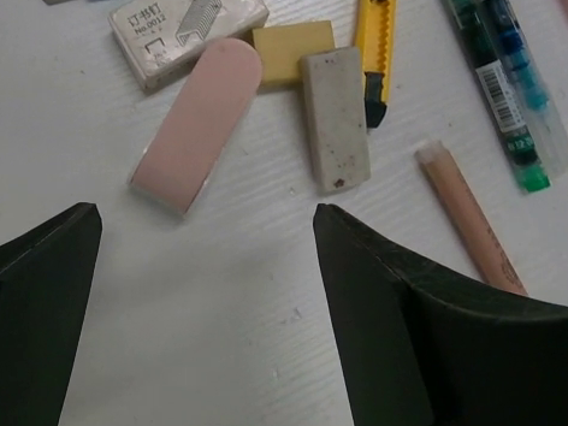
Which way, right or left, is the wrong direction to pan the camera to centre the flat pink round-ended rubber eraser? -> right
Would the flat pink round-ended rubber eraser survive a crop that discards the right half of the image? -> yes
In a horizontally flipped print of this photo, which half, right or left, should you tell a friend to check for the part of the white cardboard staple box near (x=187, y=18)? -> right
